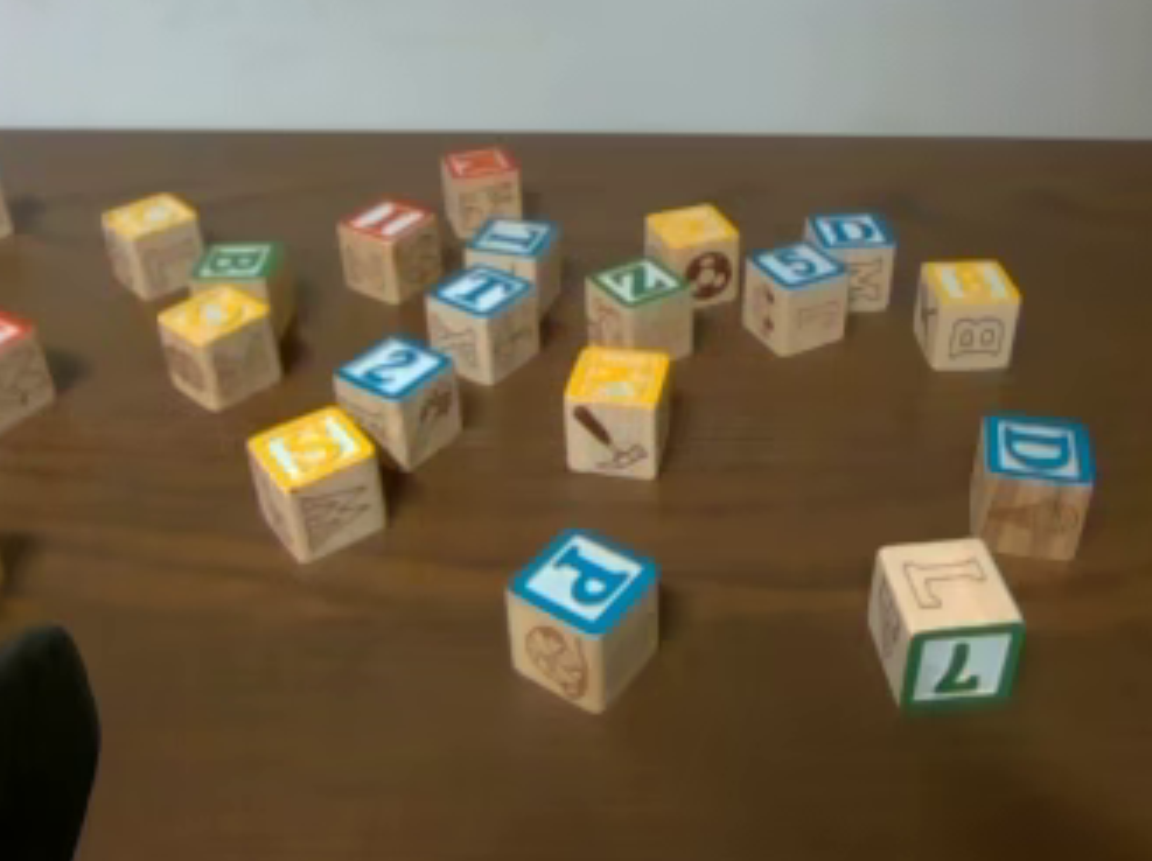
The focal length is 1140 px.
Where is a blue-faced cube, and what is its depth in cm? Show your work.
Location: (586, 586)
Edge pixels: (511, 582), (652, 652)
Apparent span = √((652 − 511)² + (652 − 582)²) = 157 px
Real span ≈ 4.2 cm
Distance = focal length × real span ÷ apparent span = 1140 × 4.2 ÷ 157 = 30.5 cm
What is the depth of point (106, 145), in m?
0.609
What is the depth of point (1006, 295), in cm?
41.4
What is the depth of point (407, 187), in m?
0.564
